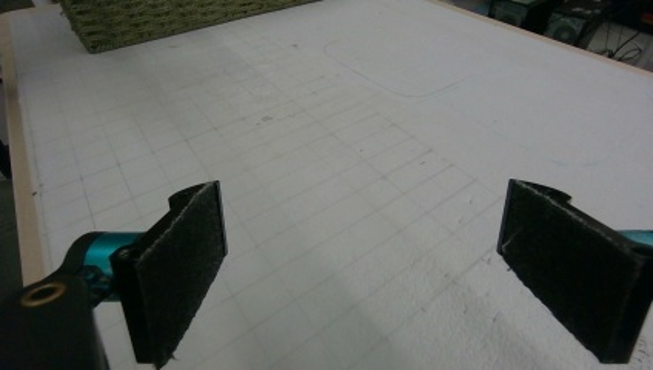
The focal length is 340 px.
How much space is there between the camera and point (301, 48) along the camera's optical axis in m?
0.37

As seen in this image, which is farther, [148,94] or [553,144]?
[148,94]

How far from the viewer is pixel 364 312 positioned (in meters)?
0.16

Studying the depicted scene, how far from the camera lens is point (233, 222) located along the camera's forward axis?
0.20 meters

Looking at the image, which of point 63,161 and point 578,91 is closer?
point 63,161

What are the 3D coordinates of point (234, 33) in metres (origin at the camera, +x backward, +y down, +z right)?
(-0.401, -0.182, -0.110)

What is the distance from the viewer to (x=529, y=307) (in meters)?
0.16

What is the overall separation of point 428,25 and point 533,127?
0.22m

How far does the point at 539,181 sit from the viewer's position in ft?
0.73

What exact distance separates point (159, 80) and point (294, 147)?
169mm

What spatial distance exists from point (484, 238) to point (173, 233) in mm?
171

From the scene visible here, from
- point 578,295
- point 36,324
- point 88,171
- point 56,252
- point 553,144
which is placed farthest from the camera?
point 553,144

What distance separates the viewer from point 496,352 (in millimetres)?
146

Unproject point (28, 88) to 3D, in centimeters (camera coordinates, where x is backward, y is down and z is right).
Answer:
(-30.8, -8.9, -27.5)

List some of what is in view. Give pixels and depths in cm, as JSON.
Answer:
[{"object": "basket", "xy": [170, 16], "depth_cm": 38.1}]

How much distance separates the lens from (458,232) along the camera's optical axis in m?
0.19

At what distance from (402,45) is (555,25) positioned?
4.571ft

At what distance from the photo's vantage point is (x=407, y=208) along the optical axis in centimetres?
20.5
